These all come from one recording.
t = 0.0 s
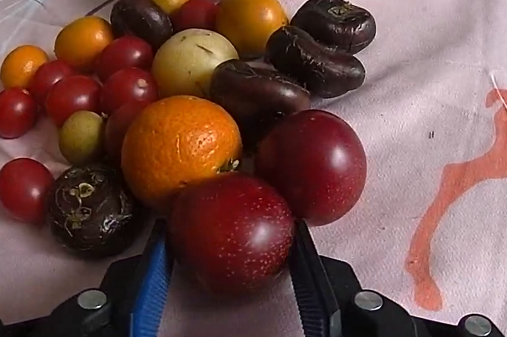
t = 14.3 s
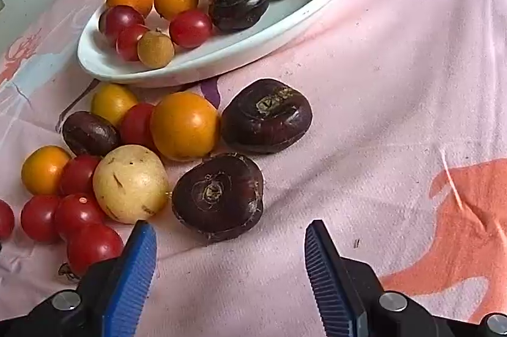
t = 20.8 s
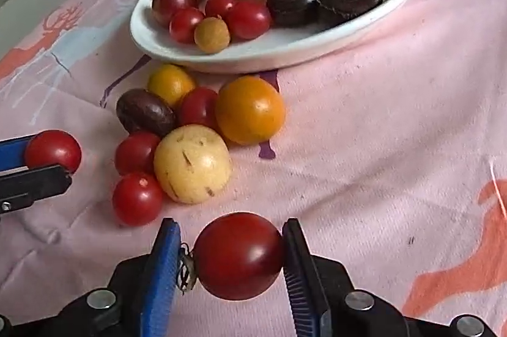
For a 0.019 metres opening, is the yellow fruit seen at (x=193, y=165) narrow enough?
no
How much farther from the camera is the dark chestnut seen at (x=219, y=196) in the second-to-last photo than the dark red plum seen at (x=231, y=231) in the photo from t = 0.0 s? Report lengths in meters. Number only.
0.06
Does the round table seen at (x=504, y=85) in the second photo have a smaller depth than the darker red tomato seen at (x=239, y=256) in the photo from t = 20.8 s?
no
